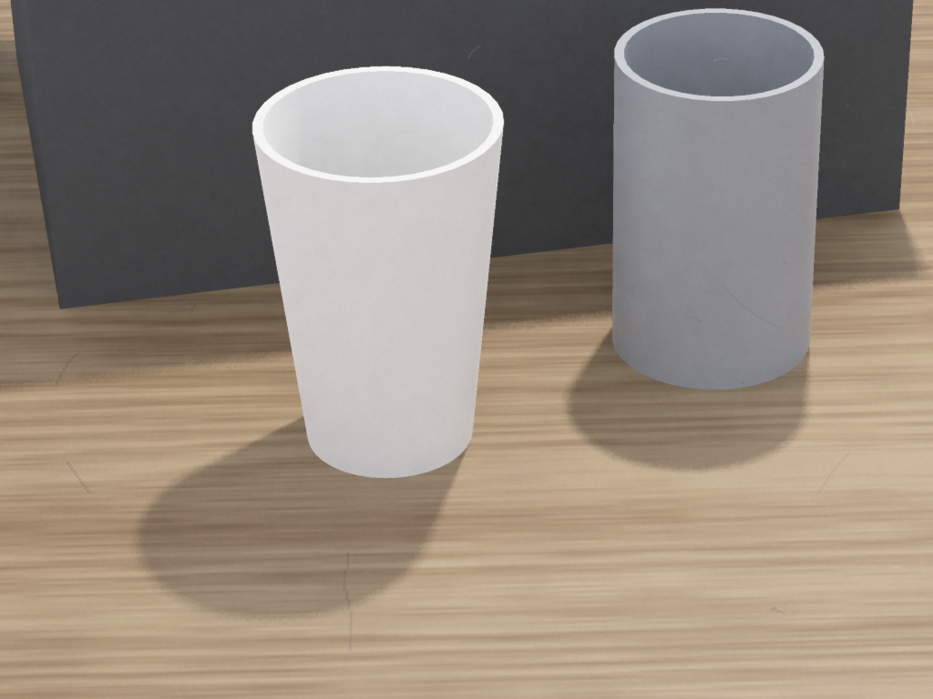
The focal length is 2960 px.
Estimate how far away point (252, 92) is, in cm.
98.3
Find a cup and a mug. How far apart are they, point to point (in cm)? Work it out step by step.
Cup: at (383, 258), depth ≈ 86.9 cm
Mug: at (714, 196), depth ≈ 92.2 cm
Difference in the image plane ≈ 10.4 cm
Depth difference = 92.2 − 86.9 = 5.3 cm
Straight-line distance = √(difference in the image plane² + depth difference²) = √(10.4² + 5.3²) = 11.7 cm
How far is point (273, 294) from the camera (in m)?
1.017
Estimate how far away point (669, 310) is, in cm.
94.9
